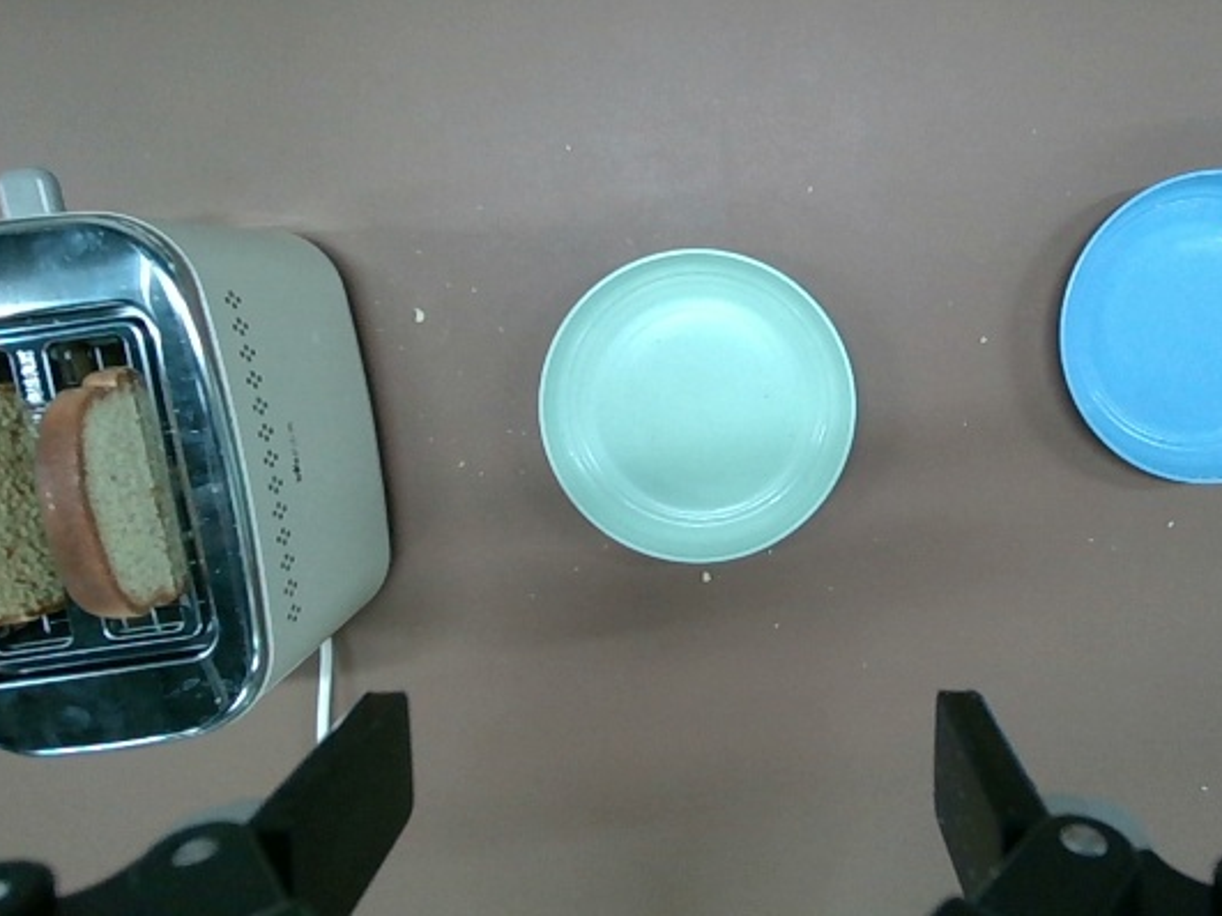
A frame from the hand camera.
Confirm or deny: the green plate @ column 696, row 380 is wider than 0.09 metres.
Yes.
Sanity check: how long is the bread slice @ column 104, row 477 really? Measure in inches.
4.1 inches.
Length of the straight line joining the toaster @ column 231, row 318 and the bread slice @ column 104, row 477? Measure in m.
0.091 metres.
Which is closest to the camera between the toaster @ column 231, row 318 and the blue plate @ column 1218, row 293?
The toaster.
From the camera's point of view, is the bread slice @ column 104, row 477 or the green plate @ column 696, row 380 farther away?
The green plate.
